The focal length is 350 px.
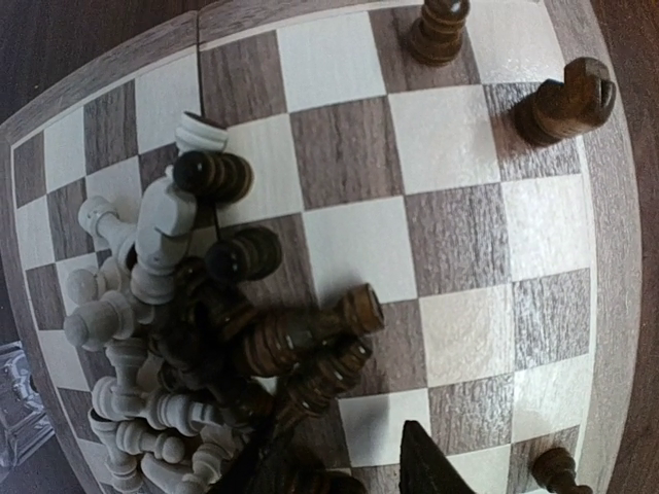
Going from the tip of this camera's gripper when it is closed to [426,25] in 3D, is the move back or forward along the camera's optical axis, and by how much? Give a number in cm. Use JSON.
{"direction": "back", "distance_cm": 1.8}

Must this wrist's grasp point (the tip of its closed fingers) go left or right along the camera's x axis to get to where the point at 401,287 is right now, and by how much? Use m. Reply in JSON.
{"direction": "right", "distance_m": 0.017}

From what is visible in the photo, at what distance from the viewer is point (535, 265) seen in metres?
0.095

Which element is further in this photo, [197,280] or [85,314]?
[197,280]

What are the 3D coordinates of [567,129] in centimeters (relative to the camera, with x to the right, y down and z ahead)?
(5.6, -3.1, 6.8)

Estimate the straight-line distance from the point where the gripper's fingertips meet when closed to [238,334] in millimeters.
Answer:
43

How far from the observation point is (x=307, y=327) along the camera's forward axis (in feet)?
0.296

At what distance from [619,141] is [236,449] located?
0.177 m

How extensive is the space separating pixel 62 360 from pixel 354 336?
0.472 feet

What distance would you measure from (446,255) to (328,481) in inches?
3.43

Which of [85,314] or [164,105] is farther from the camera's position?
[164,105]

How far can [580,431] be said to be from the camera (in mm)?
100

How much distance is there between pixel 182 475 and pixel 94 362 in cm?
6.2

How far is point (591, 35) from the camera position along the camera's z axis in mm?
82

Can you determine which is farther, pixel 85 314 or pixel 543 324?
pixel 543 324

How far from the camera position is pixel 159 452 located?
10.9 centimetres

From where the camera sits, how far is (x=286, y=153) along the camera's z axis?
10.0cm

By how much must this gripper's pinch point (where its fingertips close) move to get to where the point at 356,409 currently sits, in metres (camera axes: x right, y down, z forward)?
(0.005, -0.003, 0.014)

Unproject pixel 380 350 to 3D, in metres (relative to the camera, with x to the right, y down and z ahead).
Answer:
(0.013, 0.029, 0.104)

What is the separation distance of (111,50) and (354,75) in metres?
0.101

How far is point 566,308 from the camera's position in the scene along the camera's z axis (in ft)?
0.314

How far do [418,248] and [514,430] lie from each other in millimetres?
76

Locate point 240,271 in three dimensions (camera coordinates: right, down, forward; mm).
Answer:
(-23, 3, 79)

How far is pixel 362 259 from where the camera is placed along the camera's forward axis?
10.1cm

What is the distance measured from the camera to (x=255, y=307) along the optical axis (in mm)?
106
